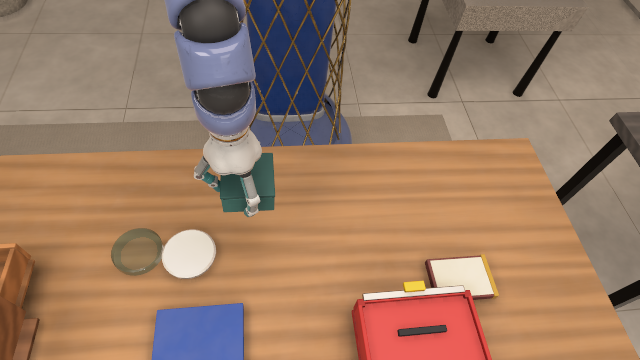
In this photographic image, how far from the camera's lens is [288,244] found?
2.903 ft

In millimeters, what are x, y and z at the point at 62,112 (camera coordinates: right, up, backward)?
(-1273, 334, -2031)

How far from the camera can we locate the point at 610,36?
2802 mm

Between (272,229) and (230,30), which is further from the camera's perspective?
(272,229)

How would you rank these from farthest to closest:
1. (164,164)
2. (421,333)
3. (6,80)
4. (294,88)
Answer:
(6,80)
(294,88)
(164,164)
(421,333)

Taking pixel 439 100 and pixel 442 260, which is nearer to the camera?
pixel 442 260

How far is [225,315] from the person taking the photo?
0.776 meters

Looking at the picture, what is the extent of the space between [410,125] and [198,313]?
1650 mm

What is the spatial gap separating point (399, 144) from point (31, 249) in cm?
85.9

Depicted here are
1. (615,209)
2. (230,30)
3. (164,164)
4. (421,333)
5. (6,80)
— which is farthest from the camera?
(6,80)

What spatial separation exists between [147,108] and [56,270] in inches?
56.53

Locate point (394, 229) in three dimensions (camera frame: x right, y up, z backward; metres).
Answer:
(0.168, -0.112, -0.928)

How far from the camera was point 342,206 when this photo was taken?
3.117 feet

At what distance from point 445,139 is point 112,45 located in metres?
1.922

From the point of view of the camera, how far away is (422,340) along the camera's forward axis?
2.397ft

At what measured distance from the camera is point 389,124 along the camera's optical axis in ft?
7.072

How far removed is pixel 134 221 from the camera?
88.5cm

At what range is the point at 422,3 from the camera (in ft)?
7.759

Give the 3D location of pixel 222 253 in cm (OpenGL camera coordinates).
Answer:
(-20.4, -15.4, -86.1)

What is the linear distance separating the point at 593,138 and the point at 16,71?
10.193ft

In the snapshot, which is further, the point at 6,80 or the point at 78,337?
the point at 6,80

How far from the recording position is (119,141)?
1.948 m

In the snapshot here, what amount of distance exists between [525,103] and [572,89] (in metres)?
0.364
